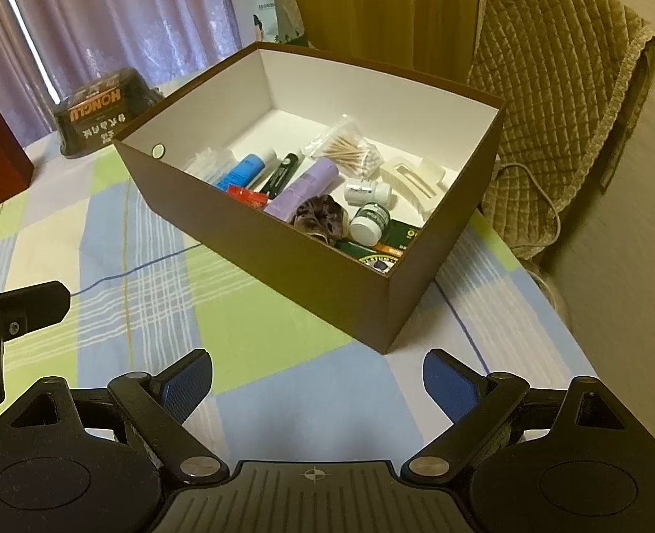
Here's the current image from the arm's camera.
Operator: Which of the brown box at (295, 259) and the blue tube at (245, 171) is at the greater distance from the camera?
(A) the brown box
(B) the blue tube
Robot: B
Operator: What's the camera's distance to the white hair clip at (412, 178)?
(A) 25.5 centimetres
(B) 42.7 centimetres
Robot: B
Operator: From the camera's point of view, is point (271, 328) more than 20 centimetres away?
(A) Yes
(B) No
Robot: A
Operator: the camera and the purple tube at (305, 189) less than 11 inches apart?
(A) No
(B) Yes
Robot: A
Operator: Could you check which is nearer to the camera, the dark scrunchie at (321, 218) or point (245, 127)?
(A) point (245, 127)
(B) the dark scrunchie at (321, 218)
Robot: B
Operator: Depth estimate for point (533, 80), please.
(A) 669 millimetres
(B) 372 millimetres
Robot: A
